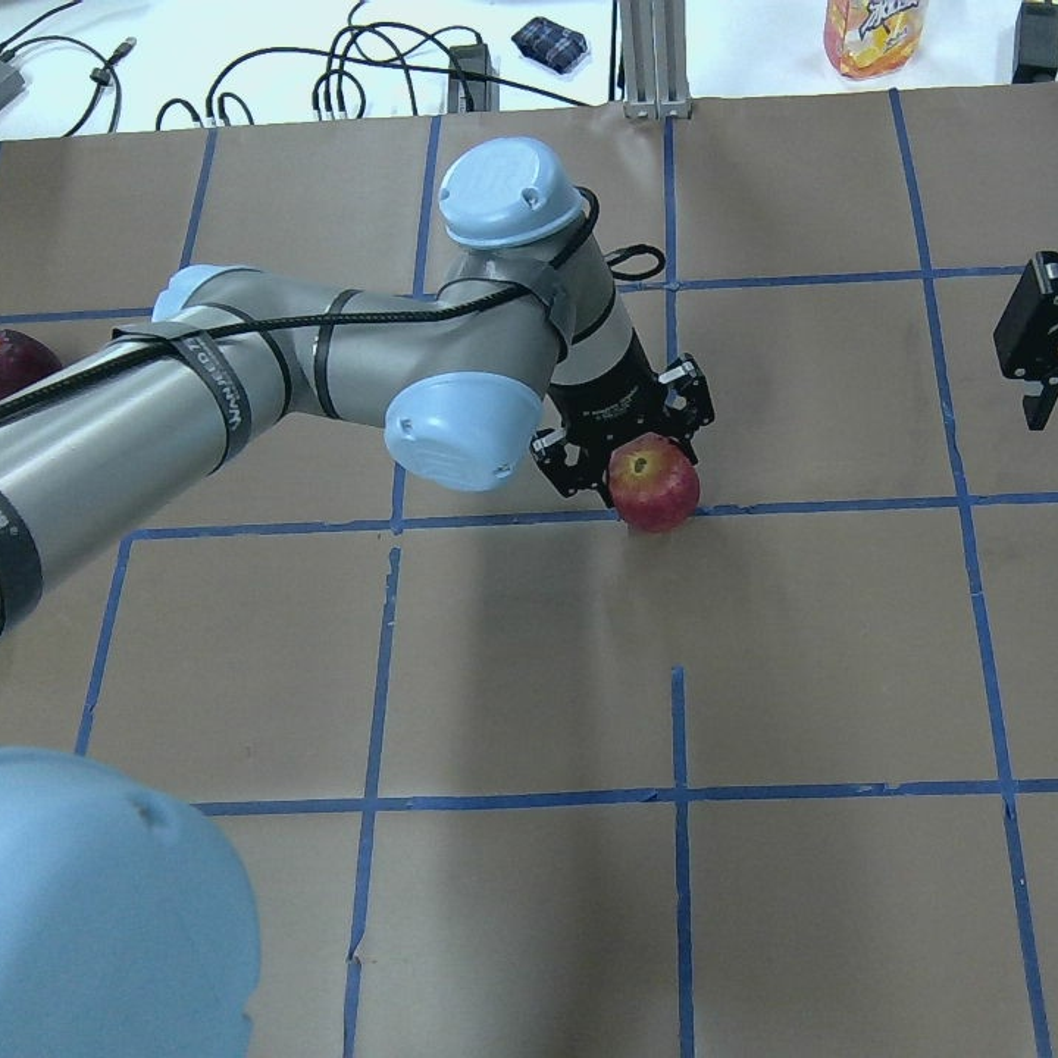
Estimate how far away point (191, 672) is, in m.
0.849
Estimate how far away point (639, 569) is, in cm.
86.6
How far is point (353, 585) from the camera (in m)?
0.872
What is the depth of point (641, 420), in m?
0.756
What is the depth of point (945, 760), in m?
0.786
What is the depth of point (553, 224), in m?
0.570
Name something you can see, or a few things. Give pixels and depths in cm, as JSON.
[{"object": "aluminium frame post", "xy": [654, 33], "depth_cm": 97.4}, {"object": "dark checkered pouch", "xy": [557, 47], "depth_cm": 121.0}, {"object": "orange juice bottle", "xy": [863, 38], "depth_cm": 114.7}, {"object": "black cable bundle", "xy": [468, 63], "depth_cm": 118.8}, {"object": "black power adapter", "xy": [1038, 25], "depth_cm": 116.7}]
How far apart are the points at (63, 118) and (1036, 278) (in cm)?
121.4
